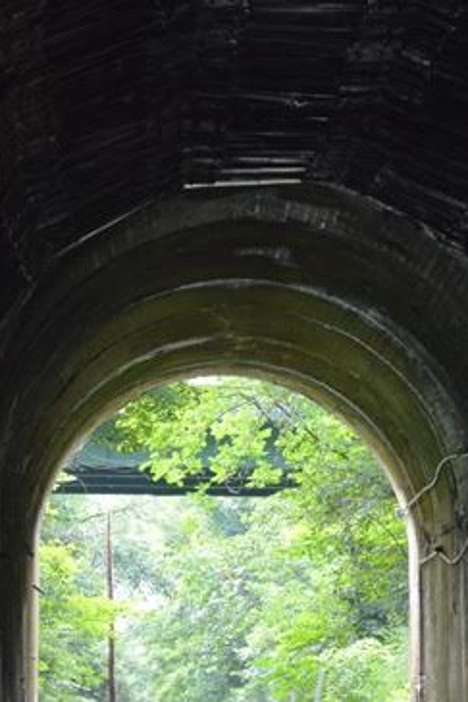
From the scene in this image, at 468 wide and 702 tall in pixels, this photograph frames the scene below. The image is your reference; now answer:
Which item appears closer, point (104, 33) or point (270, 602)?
point (104, 33)

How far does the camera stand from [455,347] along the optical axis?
12.5 meters

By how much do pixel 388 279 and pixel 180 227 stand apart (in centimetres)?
156

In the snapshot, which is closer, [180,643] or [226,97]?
[226,97]

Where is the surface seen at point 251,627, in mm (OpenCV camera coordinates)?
(465, 7615, 48469)

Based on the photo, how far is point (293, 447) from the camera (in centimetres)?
2435

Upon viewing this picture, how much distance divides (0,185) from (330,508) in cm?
1600

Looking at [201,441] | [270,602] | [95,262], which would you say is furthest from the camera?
[270,602]

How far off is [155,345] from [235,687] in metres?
37.9

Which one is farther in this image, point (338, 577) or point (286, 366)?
point (338, 577)

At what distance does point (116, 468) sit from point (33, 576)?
474 inches

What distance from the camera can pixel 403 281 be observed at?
12231mm

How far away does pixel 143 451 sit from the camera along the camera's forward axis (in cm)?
2847

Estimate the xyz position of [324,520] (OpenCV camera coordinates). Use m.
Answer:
(1.23, 2.30, 24.04)

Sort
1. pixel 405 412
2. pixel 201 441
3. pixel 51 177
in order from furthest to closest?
pixel 201 441, pixel 405 412, pixel 51 177

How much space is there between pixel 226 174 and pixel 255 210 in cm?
140

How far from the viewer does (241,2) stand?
772cm

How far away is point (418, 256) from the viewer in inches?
456

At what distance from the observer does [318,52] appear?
8.40 metres

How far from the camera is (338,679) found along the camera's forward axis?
30349 millimetres

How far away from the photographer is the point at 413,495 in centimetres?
1665

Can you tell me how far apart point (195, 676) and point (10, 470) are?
41.1 meters

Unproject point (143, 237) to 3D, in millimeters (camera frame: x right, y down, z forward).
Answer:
(-582, -730, 11572)
